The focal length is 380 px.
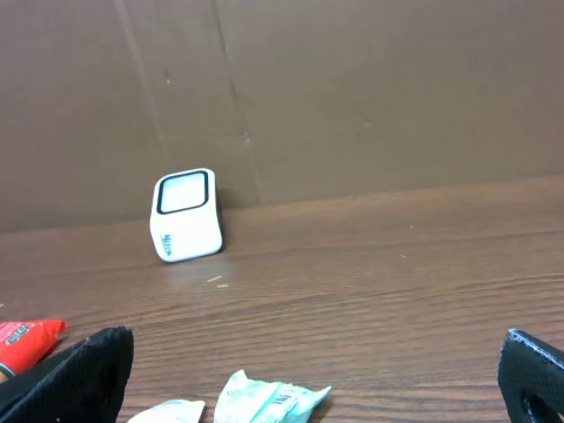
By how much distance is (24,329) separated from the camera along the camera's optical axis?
0.402 meters

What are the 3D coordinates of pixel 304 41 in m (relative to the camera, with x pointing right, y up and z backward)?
(0.034, 0.243, -0.541)

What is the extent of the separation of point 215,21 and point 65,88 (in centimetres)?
27.3

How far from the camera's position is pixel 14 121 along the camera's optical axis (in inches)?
26.38

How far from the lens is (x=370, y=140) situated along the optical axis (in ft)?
1.928

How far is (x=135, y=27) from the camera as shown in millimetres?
571

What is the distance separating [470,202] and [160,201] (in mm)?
442

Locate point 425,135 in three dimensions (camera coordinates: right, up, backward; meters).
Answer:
(0.222, 0.117, -0.570)

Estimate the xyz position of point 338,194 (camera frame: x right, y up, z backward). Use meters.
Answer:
(0.097, 0.029, -0.635)

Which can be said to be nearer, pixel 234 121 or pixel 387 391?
pixel 387 391

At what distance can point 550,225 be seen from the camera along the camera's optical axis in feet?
1.434

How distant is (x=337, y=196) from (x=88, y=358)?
57.0 cm

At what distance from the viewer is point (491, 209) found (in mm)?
499

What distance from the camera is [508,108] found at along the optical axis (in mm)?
534

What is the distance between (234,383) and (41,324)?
23.7cm

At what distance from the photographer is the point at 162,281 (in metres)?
0.500

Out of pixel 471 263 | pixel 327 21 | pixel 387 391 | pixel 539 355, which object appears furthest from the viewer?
pixel 327 21

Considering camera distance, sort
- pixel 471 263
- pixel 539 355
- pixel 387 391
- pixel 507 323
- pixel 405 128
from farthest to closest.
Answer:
pixel 405 128, pixel 471 263, pixel 507 323, pixel 387 391, pixel 539 355

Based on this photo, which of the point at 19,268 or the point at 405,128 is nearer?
the point at 405,128

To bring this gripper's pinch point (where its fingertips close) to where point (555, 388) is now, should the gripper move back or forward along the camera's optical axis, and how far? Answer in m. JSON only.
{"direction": "back", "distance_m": 0.026}

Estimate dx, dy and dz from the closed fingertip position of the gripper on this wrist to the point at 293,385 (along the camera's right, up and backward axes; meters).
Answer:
(0.001, -0.096, -0.190)

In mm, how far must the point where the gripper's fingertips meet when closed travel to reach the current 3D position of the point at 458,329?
283

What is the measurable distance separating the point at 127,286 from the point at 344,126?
0.381 metres

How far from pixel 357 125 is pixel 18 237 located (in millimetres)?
651

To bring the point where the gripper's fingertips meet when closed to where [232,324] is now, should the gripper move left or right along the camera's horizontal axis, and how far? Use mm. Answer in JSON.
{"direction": "left", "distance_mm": 58}

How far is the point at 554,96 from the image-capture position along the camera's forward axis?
0.516 meters

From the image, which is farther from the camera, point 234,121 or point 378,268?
point 234,121
